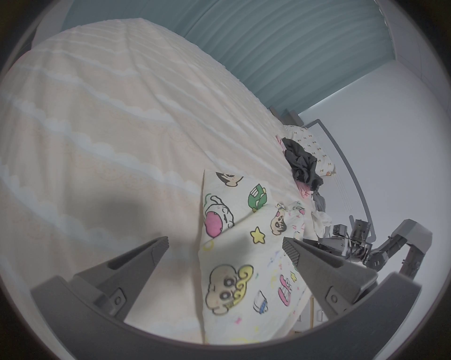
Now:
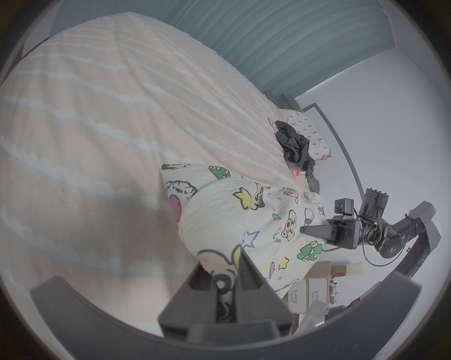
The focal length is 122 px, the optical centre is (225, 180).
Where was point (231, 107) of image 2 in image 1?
[245, 126]
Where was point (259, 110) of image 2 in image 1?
[268, 128]
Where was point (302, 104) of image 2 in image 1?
[306, 120]
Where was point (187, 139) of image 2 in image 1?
[208, 166]
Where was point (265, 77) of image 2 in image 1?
[270, 93]
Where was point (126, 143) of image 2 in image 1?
[134, 172]
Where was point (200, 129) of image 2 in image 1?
[219, 152]
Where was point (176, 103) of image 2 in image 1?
[192, 120]
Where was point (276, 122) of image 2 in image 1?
[283, 139]
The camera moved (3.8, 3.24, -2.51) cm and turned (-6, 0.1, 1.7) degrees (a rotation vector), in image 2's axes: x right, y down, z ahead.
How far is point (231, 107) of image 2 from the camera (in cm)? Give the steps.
In image 1: (245, 126)
Lens distortion: too large to triangulate
Depth ≈ 38.4 cm
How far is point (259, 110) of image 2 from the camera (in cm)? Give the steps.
In image 1: (268, 128)
Lens distortion: too large to triangulate
Depth ≈ 62.9 cm
